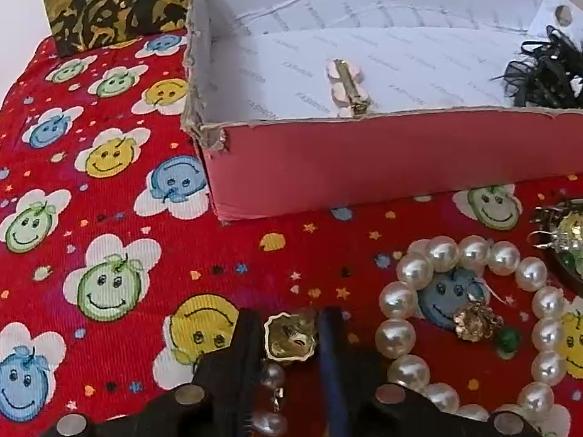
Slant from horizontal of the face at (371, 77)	2°
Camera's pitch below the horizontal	52°
